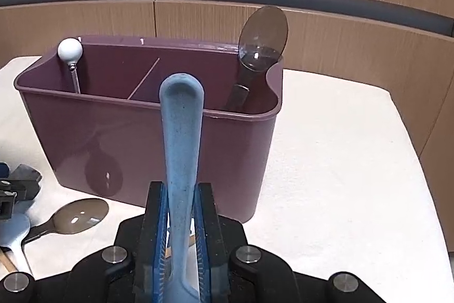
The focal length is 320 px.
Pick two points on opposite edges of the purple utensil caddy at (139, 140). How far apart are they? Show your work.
True size: about 13.4 cm
Edge pixels: (130, 203), (156, 38)
Size in the image = sqrt((156 - 130)^2 + (203 - 38)^2) = 167 px
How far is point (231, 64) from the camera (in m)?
0.239
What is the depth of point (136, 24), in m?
0.436
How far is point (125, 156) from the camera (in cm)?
21.8
